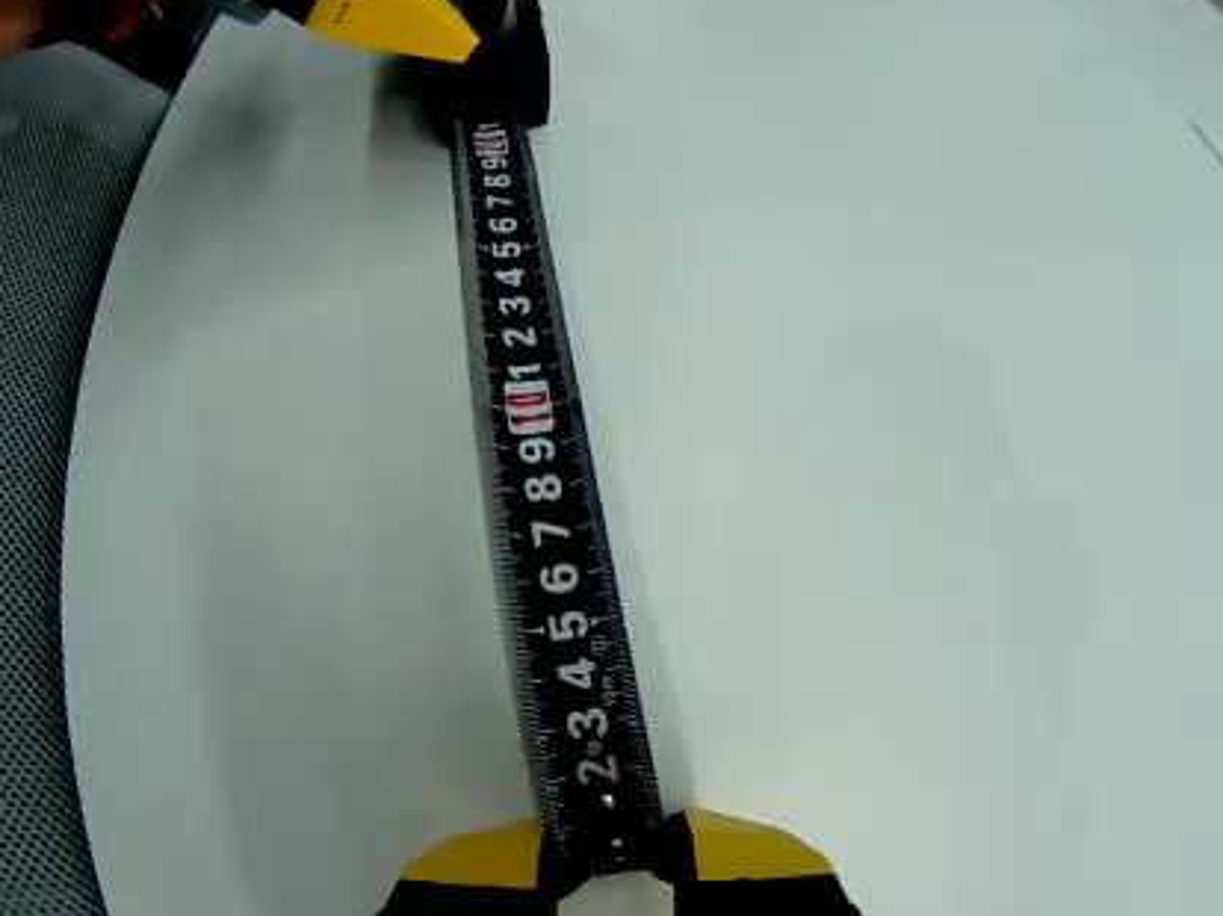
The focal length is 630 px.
[request] Find the true width of the tape measure. No need to be exact.
[reply] Roughly 0.02 meters
[request] Could you estimate how far the tape measure is from the camera? No need to be exact.
[reply] Roughly 0.12 meters
